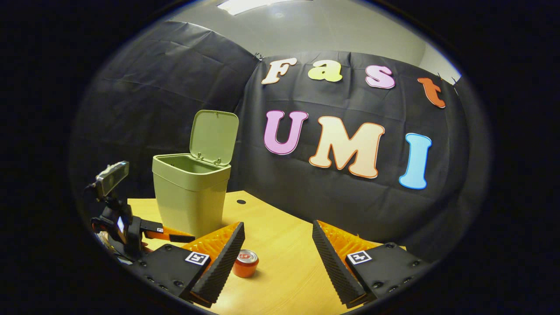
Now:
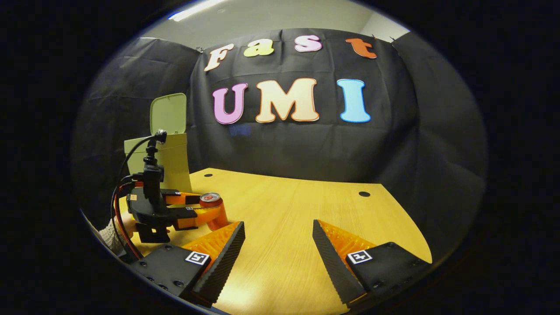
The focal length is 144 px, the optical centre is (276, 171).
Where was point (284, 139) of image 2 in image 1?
[333, 189]
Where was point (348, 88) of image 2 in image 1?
[415, 146]
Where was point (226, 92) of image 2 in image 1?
[282, 117]
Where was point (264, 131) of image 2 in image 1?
[314, 174]
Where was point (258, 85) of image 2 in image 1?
[320, 119]
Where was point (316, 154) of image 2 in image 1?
[361, 213]
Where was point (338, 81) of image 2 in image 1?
[407, 135]
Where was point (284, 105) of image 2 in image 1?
[344, 152]
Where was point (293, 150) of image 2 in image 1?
[340, 203]
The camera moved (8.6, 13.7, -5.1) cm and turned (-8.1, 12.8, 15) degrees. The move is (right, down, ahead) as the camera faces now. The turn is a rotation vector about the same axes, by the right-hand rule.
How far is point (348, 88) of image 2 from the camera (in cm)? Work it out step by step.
Match in image 1: (415, 146)
Lens distortion: too large to triangulate
Depth ≈ 53.2 cm
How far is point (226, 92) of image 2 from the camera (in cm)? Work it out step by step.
Match in image 1: (282, 117)
Lens distortion: too large to triangulate
Depth ≈ 76.0 cm
